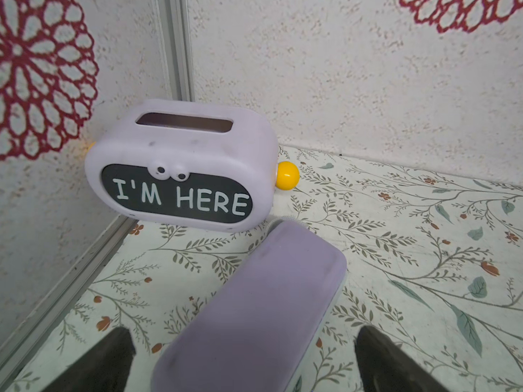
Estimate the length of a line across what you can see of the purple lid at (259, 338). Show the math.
Physical size ≈ 6.9 cm
Edge pixels: (208, 304), (298, 364)
Size in the image = √((298 - 208)² + (364 - 304)²) = 108 px
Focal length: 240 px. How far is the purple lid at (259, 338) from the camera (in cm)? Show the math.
Distance = focal length × physical size / size in the image = 240 × 6.9 / 108 = 15.3 cm
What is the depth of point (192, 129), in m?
0.226
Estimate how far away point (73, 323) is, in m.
0.200
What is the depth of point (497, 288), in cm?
23.0
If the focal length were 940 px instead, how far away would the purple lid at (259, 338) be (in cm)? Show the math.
Distance = focal length × physical size / size in the image = 940 × 6.9 / 108 = 60.1 cm
